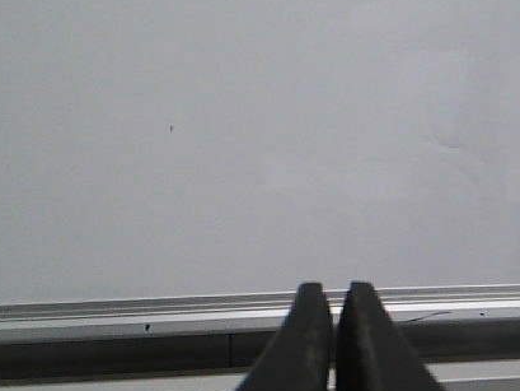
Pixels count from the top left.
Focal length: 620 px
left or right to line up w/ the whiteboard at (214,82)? left
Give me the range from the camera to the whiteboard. about 0.263 meters
